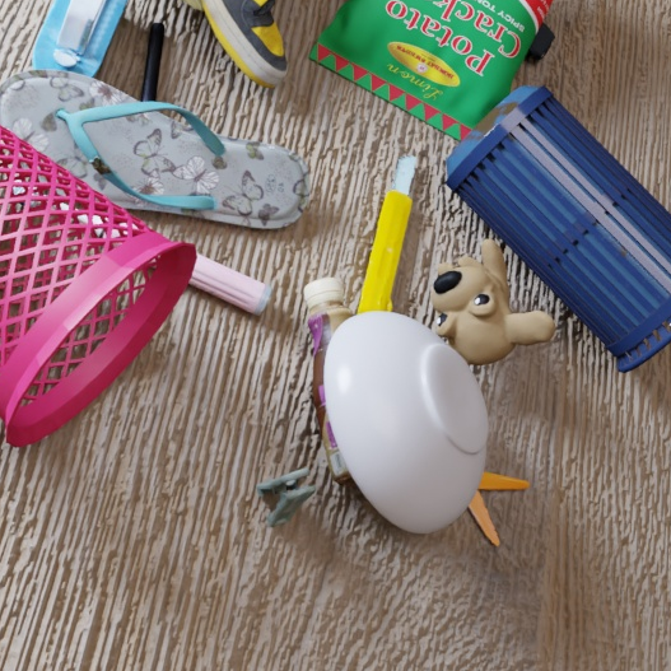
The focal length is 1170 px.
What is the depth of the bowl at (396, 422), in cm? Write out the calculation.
Opposite edges: (406, 316), (406, 531)
Real span across the view ≈ 16.6 cm
Apparent span = 531 - 316 = 215 px
Depth = focal length · real span / apparent span = 1170 · 16.6 / 215 = 90.3 cm
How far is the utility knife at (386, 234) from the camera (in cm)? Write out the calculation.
Opposite edges: (409, 155), (373, 311)
Real span across the view ≈ 14.3 cm
Apparent span = √((409 - 373)² + (311 - 155)²) = 160 px
Depth = focal length · real span / apparent span = 1170 · 14.3 / 160 = 104.6 cm
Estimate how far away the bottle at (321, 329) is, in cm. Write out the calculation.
Opposite edges: (326, 277), (341, 482)
Real span across the view ≈ 16.6 cm
Apparent span = √((341 - 326)² + (482 - 277)²) = 206 px
Depth = focal length · real span / apparent span = 1170 · 16.6 / 206 = 94.3 cm
